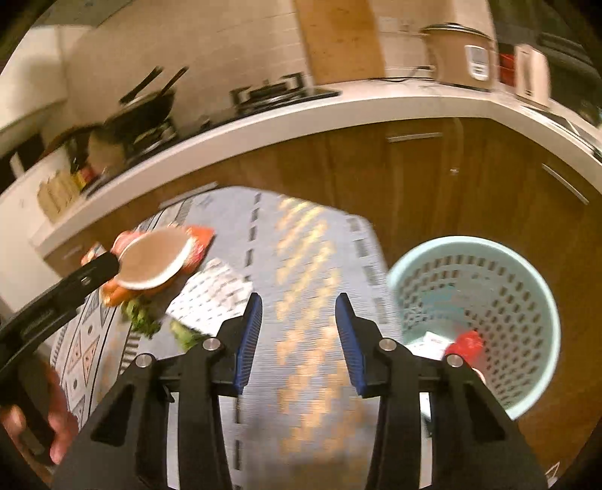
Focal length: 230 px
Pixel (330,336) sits 17.4 centimeters from the camera.
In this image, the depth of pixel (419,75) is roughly 69.9 centimeters.
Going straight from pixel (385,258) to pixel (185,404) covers 66.7 centimeters.
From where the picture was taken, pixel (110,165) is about 68.9 centimeters away.
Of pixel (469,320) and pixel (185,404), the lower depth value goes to pixel (185,404).
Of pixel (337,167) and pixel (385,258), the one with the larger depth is pixel (385,258).
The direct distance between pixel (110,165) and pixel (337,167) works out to 92.0 centimeters.
